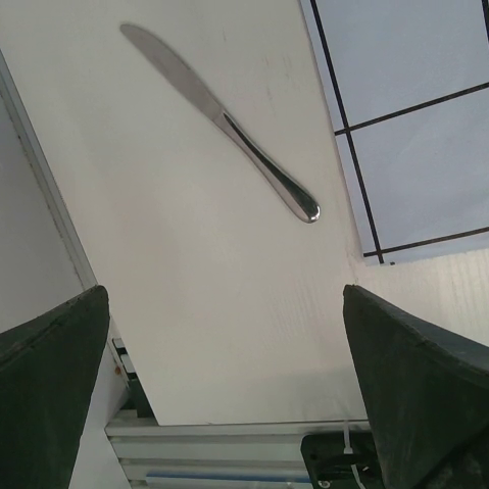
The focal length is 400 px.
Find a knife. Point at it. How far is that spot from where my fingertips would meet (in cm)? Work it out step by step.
Where the fingertips would meet: at (224, 295), depth ≈ 14.9 cm
Knife: at (151, 46), depth ≈ 27.3 cm
Forward = object depth - fingertip depth = 27.3 - 14.9 = 12.4 cm
Right of the fingertips ≈ -5.3 cm
Down from the fingertips ≈ -15.7 cm
Total distance = √(forward² + right² + down²) = √(12.4² + (-5.3)² + (-15.7)²) = 20.7 cm
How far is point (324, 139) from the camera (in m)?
0.26
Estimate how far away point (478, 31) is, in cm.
21.2
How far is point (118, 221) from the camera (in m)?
0.33
